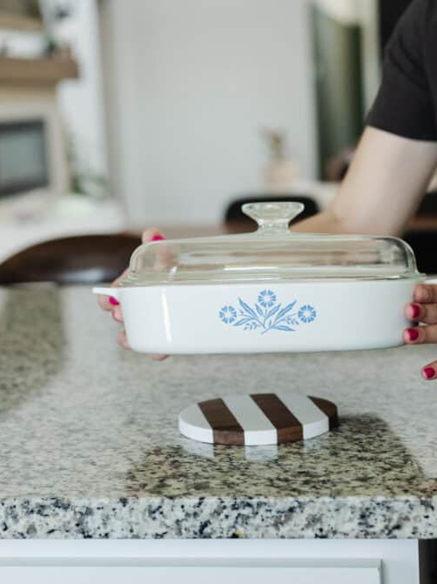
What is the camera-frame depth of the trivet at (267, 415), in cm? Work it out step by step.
Edges: (177, 419), (338, 418)
Physical size across the view ≈ 13.4 cm
Size in the image = √((338 − 177)² + (419 − 418)²) = 161 px
Focal length ≈ 1060 px
Distance = focal length × physical size / size in the image = 1060 × 13.4 / 161 = 88.2 cm
